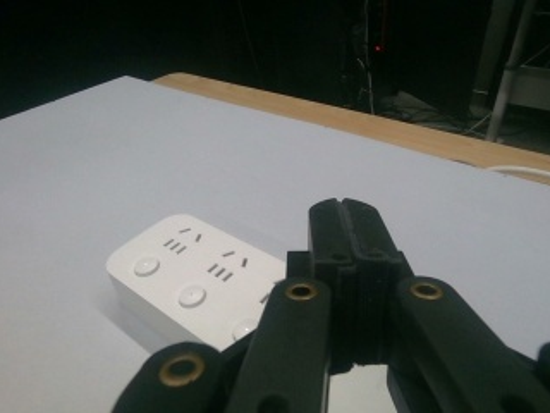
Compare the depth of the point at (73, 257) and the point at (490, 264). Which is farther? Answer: The point at (73, 257)
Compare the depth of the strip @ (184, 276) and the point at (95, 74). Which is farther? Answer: The point at (95, 74)
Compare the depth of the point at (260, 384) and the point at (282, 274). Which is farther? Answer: The point at (282, 274)
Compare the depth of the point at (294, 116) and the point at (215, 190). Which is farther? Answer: The point at (294, 116)
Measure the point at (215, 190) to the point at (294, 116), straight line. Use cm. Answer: 20.6 cm
